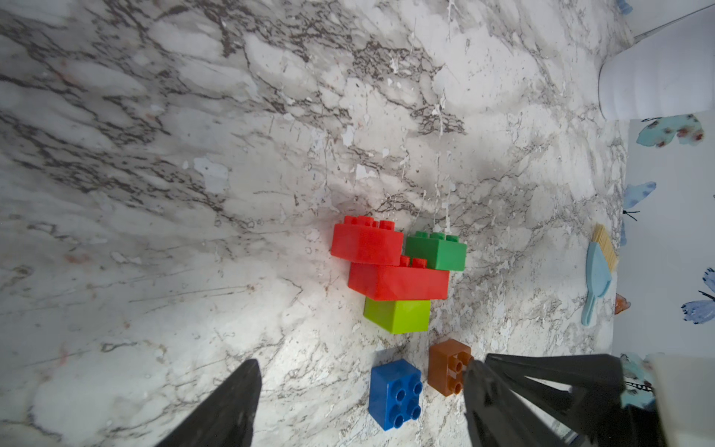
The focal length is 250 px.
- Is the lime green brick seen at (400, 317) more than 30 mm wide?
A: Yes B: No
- B
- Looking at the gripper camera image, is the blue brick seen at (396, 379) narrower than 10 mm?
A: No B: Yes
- A
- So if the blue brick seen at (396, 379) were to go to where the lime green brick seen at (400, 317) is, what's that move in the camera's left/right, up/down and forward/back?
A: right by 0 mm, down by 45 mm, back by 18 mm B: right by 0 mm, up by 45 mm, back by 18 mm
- B
